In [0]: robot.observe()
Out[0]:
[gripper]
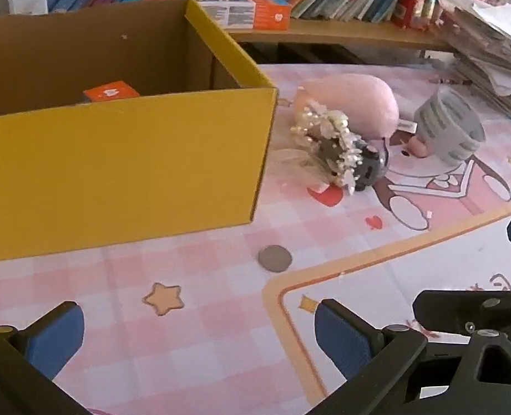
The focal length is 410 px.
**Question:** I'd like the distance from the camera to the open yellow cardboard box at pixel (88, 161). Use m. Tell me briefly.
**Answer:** Approximately 0.231 m.

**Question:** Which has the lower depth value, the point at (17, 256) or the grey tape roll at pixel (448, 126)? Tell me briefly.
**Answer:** That would be the point at (17, 256).

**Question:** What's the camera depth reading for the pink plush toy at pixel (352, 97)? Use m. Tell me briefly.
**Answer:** Roughly 0.387 m.

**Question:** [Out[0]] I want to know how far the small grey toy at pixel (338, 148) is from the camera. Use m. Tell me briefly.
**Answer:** 0.361 m or so.

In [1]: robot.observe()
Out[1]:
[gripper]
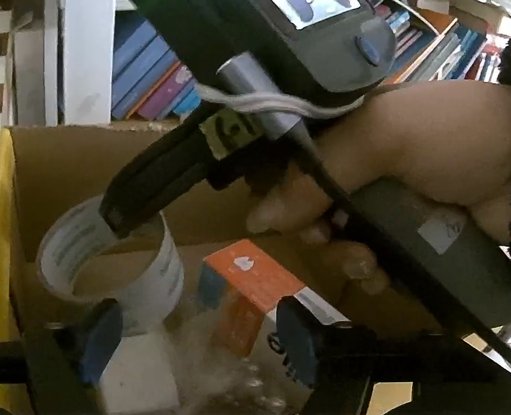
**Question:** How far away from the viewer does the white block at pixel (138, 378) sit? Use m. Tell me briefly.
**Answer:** Roughly 0.207 m.

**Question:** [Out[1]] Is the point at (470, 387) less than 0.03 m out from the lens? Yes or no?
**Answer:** no

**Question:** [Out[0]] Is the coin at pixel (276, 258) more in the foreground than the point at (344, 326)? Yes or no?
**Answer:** no

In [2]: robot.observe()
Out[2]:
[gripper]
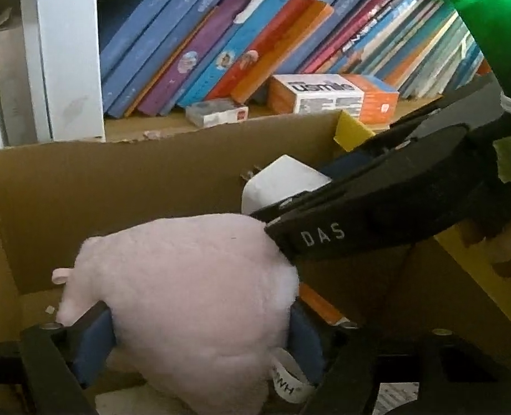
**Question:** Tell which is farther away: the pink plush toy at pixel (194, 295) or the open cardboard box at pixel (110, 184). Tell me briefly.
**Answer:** The open cardboard box lies farther out.

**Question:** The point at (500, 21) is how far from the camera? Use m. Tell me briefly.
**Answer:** Its depth is about 0.082 m.

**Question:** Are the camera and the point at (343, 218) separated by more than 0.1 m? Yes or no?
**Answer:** yes

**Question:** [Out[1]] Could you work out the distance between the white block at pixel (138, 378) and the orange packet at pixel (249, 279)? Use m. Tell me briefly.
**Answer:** They're about 0.091 m apart.

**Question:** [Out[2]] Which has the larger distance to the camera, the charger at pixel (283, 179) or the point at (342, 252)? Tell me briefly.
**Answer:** The charger at pixel (283, 179) is the more distant one.

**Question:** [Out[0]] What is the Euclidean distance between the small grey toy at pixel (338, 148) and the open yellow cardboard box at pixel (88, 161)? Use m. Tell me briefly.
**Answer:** About 0.219 m.

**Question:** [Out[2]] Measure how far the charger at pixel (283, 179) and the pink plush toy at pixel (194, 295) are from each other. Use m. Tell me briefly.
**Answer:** About 0.117 m.

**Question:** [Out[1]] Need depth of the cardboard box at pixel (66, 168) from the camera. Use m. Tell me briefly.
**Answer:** About 0.256 m from the camera.

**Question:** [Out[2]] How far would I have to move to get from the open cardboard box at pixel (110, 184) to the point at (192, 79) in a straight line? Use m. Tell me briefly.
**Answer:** Close to 0.198 m.

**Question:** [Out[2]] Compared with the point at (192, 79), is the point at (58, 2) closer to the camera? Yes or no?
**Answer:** yes

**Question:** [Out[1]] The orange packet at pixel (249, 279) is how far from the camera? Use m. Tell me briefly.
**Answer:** Around 0.254 m.

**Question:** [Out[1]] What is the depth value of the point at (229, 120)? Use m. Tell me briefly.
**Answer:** Roughly 0.123 m from the viewpoint.

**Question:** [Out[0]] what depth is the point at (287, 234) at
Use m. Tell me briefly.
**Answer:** 0.325 m.

